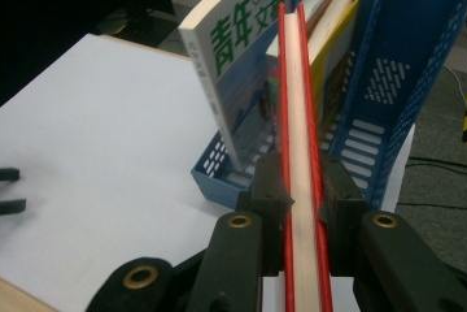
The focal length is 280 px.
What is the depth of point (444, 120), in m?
1.290
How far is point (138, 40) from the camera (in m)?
1.651
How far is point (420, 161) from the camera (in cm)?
119.6
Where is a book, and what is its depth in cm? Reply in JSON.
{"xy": [308, 297], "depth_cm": 7.6}
